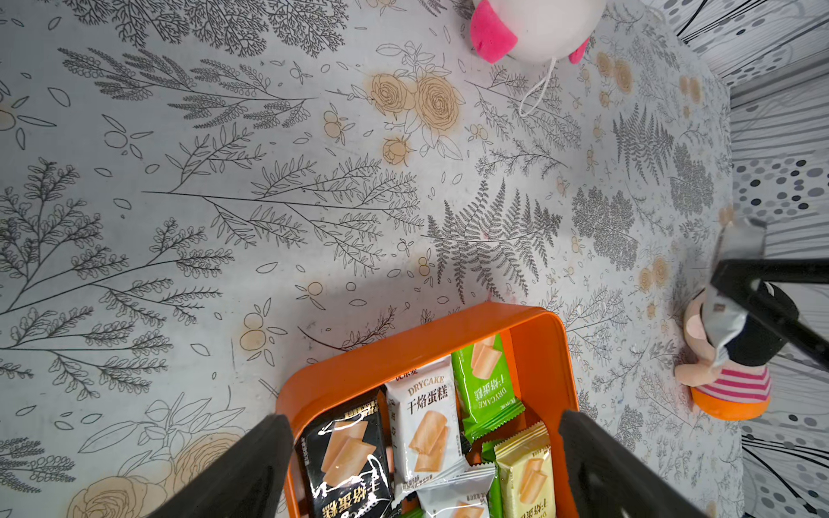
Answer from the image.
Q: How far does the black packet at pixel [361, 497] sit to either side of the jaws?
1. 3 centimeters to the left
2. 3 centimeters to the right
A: 1
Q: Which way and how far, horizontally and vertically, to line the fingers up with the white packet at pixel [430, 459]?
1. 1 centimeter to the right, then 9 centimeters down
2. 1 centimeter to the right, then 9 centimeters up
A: 1
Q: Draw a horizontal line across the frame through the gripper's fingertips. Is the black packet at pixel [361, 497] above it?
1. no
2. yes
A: 1
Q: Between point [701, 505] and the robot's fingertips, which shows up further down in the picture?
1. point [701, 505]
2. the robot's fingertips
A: 1
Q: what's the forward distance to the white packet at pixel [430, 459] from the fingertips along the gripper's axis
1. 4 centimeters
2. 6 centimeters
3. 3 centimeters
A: 1
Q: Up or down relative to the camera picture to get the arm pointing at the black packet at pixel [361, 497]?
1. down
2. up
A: 1
